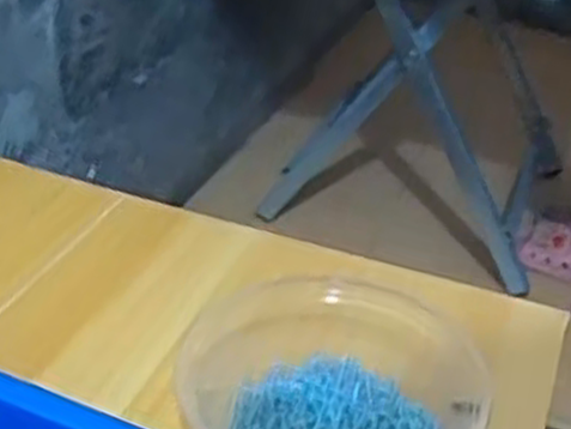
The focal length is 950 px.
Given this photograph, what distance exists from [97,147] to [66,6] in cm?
21.9

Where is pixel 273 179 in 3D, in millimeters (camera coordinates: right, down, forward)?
(-19, -57, 1525)

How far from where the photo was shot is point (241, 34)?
1500mm

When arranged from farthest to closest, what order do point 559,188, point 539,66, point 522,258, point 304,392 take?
point 559,188
point 539,66
point 522,258
point 304,392

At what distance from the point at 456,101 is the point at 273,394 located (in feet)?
4.17

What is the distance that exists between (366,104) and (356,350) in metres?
0.96

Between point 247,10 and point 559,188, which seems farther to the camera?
point 559,188

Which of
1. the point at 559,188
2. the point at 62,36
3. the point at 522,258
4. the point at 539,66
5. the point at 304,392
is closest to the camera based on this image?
the point at 304,392

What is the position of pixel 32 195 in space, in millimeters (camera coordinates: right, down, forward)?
(-175, -13, 673)

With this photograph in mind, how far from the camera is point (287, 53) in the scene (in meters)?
1.53

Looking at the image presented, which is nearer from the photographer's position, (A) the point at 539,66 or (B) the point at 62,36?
(B) the point at 62,36

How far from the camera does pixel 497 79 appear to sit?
1.62 meters

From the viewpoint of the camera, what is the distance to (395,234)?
1640mm

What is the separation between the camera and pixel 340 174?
159.0 centimetres

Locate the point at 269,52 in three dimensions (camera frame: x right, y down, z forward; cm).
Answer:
(-2.5, -26.5, 154.4)

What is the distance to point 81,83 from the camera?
117.9 centimetres

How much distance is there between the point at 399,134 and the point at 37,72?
26.42 inches

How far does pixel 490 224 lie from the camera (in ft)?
4.59

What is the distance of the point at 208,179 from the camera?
1506 mm

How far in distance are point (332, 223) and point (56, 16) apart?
673 millimetres

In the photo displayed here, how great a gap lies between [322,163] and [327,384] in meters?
1.12

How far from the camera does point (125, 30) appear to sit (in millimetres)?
1218

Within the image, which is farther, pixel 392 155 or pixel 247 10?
pixel 392 155
